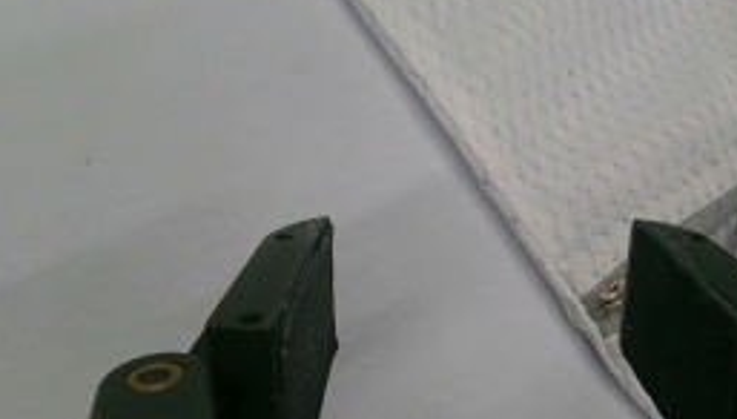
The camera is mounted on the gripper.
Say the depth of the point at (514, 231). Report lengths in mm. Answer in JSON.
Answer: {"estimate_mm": 162}
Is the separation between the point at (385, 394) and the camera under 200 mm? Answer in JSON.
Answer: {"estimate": true}
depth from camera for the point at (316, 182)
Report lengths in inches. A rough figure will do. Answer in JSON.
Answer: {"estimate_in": 6}
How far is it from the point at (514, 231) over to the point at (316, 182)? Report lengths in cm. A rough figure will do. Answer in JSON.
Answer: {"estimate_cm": 5}
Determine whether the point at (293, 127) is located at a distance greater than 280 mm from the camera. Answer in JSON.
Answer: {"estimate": false}
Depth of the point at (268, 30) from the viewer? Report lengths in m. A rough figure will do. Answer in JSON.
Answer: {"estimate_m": 0.17}
